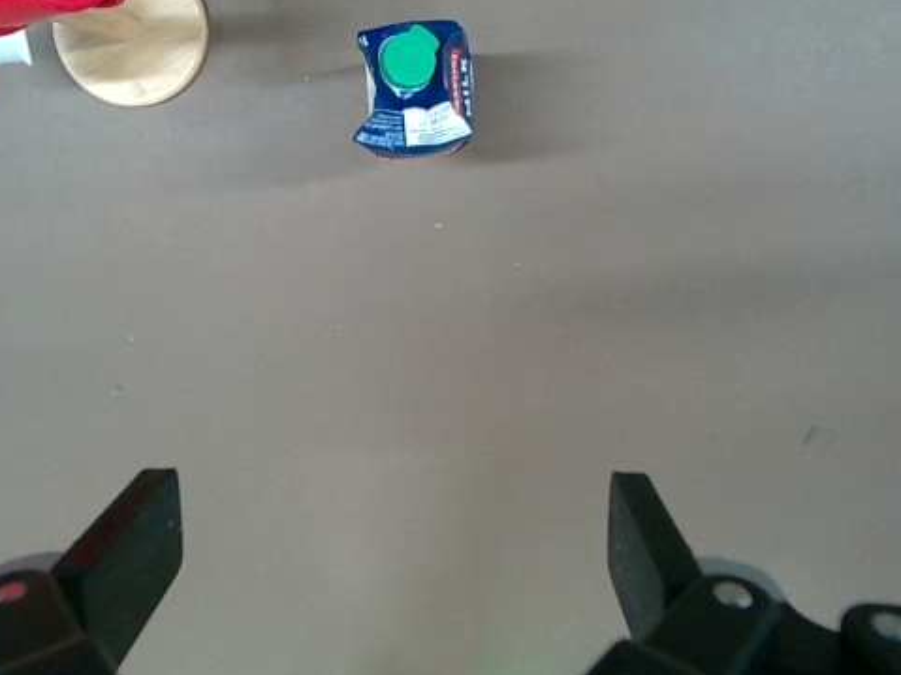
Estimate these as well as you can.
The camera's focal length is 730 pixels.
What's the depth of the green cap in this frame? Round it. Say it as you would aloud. Forty-one centimetres.
